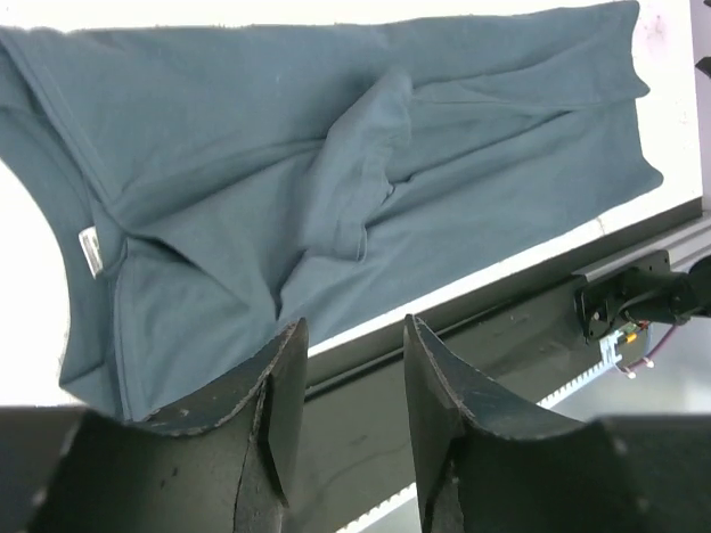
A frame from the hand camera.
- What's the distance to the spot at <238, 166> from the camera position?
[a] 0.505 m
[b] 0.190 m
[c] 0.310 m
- c
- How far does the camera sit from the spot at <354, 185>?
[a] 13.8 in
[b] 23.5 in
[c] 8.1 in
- a
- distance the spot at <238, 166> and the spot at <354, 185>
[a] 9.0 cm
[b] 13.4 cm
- a
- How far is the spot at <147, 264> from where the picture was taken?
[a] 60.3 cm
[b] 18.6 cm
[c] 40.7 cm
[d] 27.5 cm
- d
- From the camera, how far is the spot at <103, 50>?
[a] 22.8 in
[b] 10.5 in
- b
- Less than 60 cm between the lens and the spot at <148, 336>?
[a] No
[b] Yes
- b
